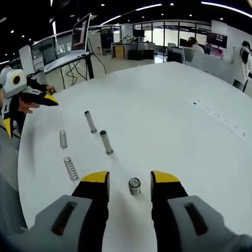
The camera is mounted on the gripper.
### Is pixel (88, 198) less than 13 cm out from the lens?
yep

### Need the farther of the sprung pin near (135, 186) and pixel (74, 147) from the camera.
The more distant is pixel (74, 147).

### Tell me the distance from the camera to pixel (49, 159).
That's 20.7 cm.

### What's the range from the camera to pixel (98, 46)?
Roughly 435.7 cm.

### Depth reading at pixel (191, 180)?
About 15.7 cm.

### Say the depth of pixel (208, 85).
Roughly 46.9 cm.

